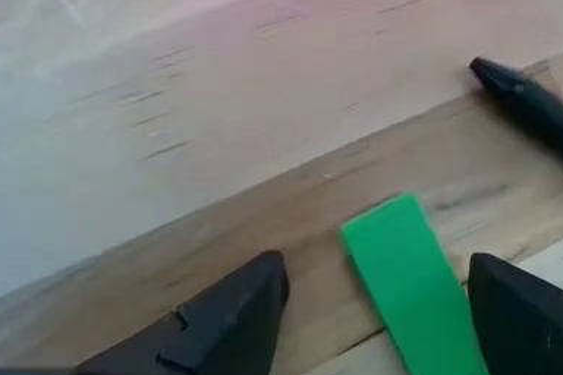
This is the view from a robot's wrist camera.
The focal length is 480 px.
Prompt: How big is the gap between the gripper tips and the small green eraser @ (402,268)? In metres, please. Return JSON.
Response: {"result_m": 0.007}

